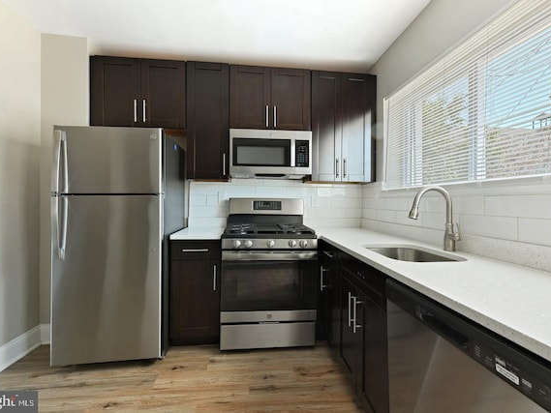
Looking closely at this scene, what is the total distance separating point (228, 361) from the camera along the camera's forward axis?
2022 millimetres

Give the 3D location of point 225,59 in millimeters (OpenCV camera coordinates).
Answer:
(-476, -1399, 2522)

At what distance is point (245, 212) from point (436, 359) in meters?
2.08

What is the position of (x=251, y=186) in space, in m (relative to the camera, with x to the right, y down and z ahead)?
(-0.25, -0.21, 2.77)

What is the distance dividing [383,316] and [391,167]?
60.7 inches

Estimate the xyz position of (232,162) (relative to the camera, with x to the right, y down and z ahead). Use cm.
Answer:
(-38, -40, 239)

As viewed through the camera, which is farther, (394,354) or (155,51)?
(155,51)

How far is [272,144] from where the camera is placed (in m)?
2.43

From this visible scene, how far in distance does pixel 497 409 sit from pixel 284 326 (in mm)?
1653

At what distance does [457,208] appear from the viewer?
5.14 ft

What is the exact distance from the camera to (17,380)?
71.2 inches

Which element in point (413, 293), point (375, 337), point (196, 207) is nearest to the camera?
point (413, 293)

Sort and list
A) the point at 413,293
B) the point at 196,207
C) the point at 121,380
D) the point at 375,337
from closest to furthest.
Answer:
1. the point at 413,293
2. the point at 375,337
3. the point at 121,380
4. the point at 196,207

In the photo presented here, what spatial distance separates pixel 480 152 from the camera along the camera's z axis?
1.43 m

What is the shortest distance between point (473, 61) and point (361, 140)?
3.77 ft

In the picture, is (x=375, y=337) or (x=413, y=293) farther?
(x=375, y=337)

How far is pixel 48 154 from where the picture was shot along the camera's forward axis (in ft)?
7.48

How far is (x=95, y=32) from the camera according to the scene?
2.20 m

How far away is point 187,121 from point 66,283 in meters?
1.57

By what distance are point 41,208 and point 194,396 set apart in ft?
6.44

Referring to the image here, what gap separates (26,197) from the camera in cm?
214

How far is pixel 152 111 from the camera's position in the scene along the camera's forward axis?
237 centimetres

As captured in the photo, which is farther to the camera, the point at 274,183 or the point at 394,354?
the point at 274,183
